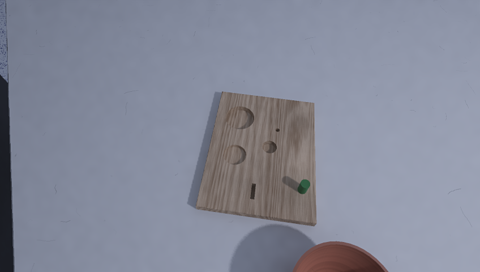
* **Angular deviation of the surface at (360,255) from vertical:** 22 degrees
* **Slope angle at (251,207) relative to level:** 0 degrees
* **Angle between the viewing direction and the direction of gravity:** 34 degrees
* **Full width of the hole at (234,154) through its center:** 1 inch
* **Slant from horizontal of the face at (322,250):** 68 degrees
